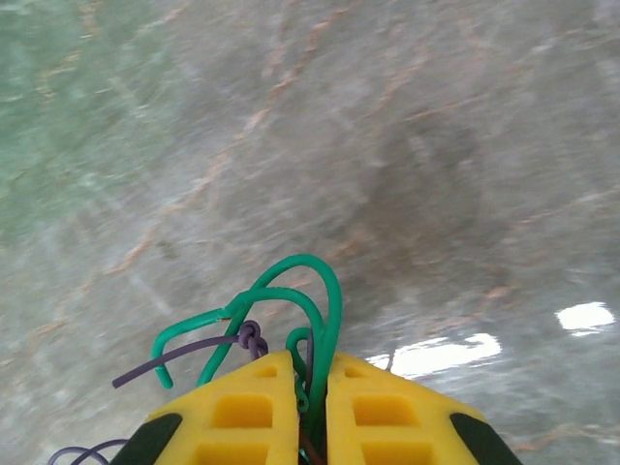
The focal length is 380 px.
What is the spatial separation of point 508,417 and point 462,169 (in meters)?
0.08

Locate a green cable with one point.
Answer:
[335, 302]

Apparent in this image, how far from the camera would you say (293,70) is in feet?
0.37

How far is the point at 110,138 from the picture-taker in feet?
0.44

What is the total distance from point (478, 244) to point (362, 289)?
0.121 feet

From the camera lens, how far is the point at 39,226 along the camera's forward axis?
153 mm

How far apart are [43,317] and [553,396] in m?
0.20

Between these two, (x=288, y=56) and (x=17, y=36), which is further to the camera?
(x=17, y=36)

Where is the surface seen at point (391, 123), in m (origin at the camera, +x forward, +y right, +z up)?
(0.107, 0.022, 0.030)

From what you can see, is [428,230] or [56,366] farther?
[56,366]

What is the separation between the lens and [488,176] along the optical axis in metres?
0.10

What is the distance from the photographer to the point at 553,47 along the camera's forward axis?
93 mm

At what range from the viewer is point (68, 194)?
0.477 ft

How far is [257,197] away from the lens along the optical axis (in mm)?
124

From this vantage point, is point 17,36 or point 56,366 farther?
point 56,366

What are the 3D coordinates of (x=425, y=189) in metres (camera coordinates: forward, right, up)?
(0.109, 0.032, 0.011)

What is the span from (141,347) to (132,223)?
5.1cm

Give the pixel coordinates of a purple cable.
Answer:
(179, 354)

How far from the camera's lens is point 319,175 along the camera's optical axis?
116 millimetres
